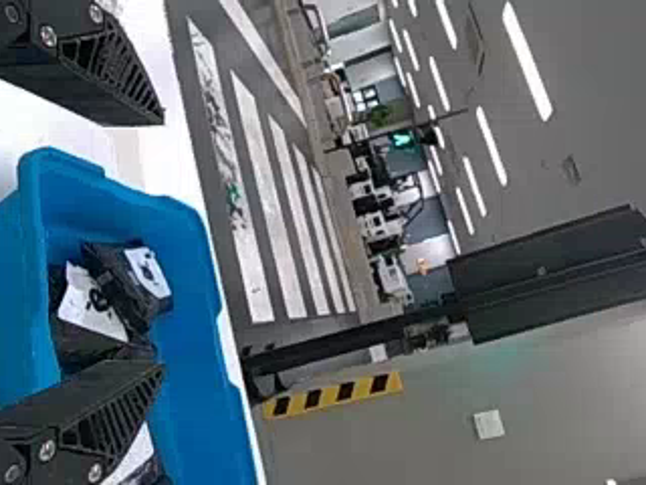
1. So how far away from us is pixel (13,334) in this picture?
about 28.4 centimetres
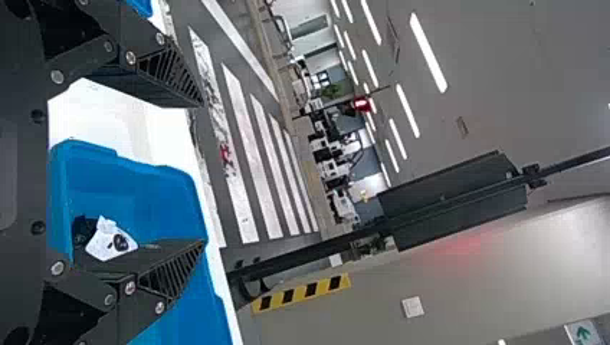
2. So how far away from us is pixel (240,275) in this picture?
about 173.7 centimetres
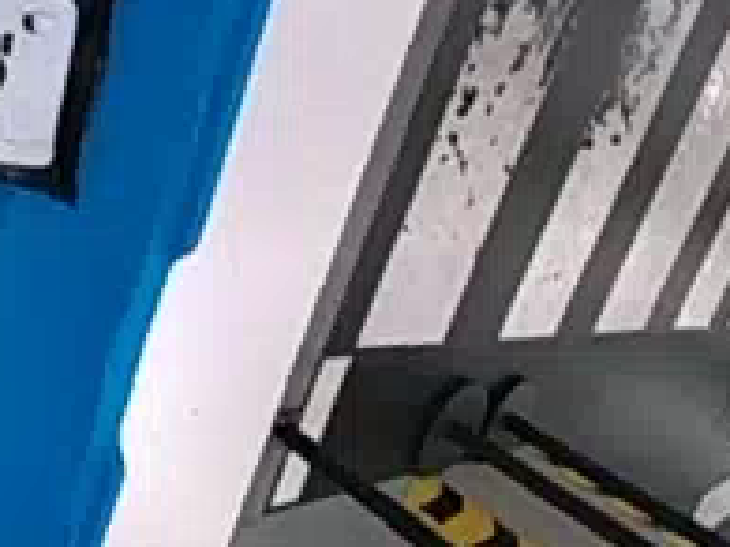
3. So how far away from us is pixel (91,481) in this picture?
about 29.1 centimetres
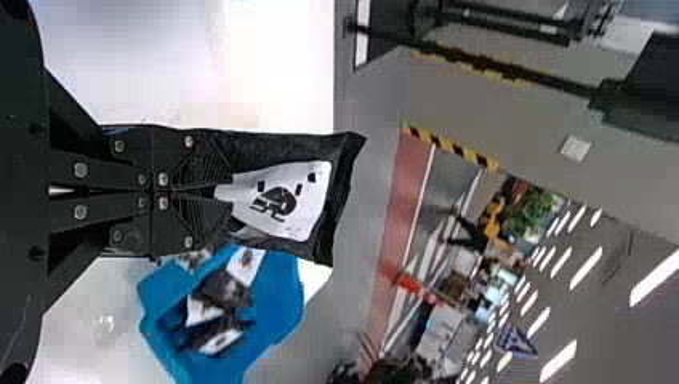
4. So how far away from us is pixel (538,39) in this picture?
about 189.1 centimetres
